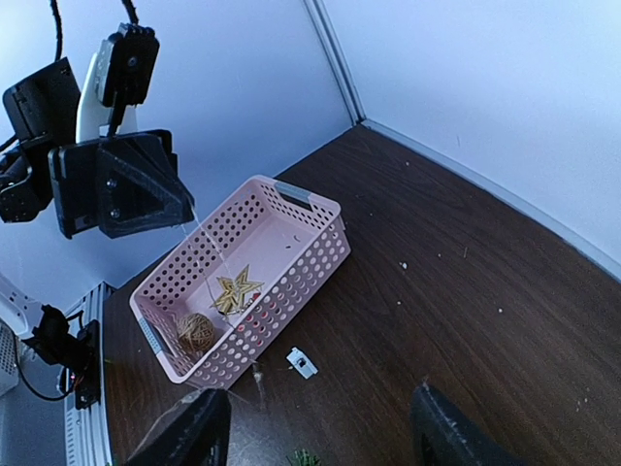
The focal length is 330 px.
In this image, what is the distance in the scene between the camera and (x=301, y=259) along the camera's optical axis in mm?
387

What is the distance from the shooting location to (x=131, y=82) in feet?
0.579

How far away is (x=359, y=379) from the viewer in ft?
1.107

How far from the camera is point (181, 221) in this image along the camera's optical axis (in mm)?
177

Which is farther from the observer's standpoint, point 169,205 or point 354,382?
point 354,382

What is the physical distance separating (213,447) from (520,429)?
302 mm

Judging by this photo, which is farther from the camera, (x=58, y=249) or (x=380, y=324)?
(x=58, y=249)

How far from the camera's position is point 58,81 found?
0.189 meters

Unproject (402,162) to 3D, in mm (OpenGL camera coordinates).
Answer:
(154, 120, -560)

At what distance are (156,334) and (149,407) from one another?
130 millimetres

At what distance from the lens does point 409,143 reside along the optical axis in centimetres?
59.2

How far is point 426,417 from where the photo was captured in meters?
0.083

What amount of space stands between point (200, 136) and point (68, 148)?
480 millimetres

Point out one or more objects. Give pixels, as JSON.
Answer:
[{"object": "thin thread", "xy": [209, 238]}]

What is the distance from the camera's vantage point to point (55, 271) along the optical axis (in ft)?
1.966

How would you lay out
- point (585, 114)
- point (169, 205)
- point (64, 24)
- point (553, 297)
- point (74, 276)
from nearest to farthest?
point (169, 205), point (585, 114), point (553, 297), point (64, 24), point (74, 276)

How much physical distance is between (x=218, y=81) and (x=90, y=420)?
67.1 centimetres

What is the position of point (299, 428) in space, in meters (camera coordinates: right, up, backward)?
(-0.017, -0.219, -0.320)
